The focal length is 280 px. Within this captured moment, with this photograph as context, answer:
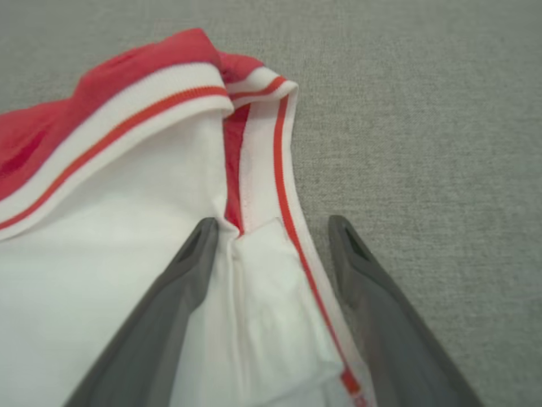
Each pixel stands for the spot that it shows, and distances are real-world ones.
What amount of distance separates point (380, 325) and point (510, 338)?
54 mm

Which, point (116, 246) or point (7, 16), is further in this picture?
point (7, 16)

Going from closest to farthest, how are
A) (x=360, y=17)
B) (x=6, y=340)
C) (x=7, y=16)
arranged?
(x=6, y=340)
(x=360, y=17)
(x=7, y=16)

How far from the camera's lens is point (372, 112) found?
12.9 cm

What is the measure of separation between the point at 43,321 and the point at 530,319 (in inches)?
6.38

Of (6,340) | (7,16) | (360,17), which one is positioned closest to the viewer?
(6,340)

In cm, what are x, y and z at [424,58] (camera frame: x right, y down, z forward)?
(8.0, -7.6, 14.6)

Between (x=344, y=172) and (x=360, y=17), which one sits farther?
(x=360, y=17)

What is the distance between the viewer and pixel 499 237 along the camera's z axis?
0.100 metres

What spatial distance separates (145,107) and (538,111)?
167 millimetres

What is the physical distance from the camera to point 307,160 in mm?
118

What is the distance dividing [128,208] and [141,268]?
0.023 metres

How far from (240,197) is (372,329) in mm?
63

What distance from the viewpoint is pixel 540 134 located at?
0.120 meters

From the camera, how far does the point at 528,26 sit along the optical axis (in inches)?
6.26

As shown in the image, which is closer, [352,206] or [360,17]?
[352,206]

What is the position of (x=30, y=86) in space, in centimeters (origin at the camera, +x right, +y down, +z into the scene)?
(-14.4, -7.0, 15.7)

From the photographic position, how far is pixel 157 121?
0.085m

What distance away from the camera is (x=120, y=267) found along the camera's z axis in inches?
3.92

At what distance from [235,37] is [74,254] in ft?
0.476

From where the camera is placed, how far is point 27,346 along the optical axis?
8.9cm

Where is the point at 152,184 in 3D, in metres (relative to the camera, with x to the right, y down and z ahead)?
(-0.044, -0.007, 0.103)

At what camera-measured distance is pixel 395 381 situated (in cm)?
5.8
